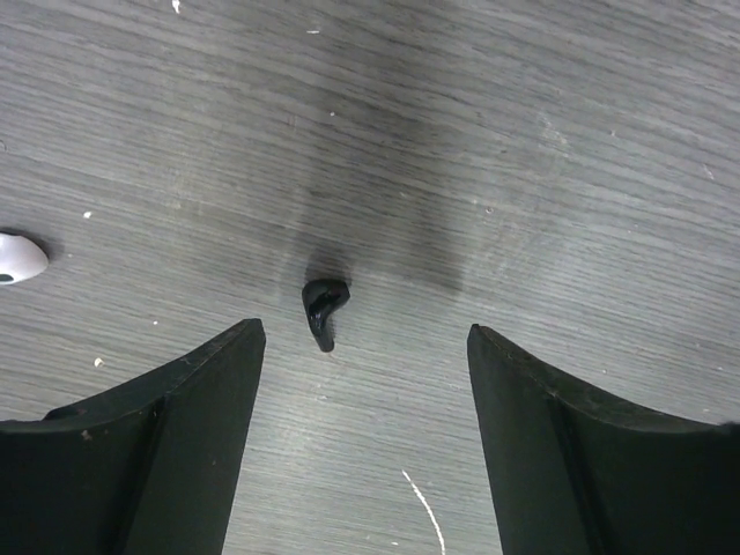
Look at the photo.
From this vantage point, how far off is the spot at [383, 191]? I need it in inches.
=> 5.7
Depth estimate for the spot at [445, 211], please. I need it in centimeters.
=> 14.8
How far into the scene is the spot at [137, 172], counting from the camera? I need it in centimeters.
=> 14.2
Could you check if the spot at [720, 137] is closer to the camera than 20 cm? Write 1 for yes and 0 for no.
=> 1
